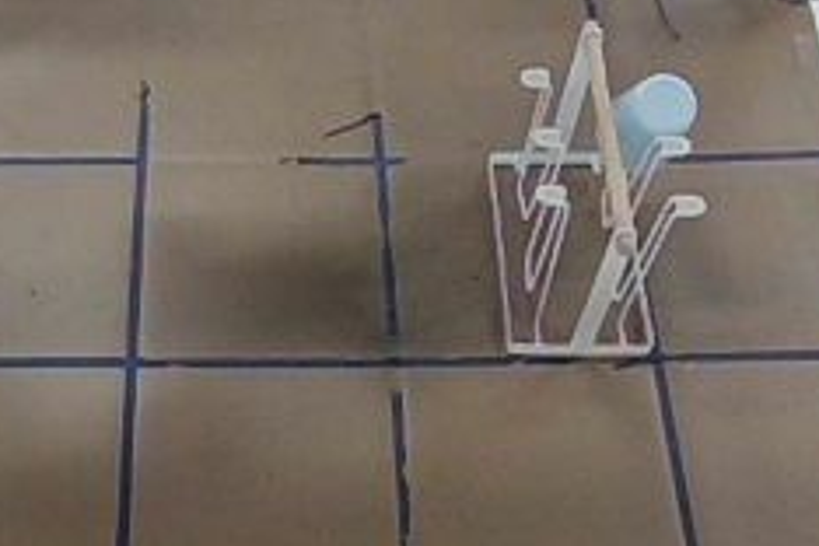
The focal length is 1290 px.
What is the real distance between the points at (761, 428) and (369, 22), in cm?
59.9
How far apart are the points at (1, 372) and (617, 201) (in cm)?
55.8
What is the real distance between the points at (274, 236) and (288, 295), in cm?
7.4
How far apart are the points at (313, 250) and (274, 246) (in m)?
0.038
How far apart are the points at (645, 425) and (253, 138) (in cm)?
48.5
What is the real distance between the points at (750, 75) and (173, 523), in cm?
78.1
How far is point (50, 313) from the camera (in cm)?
121.2
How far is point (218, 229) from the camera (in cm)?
125.8
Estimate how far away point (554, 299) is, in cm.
120.1
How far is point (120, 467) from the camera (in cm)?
113.0
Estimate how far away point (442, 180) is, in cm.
128.4
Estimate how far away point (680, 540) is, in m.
1.090
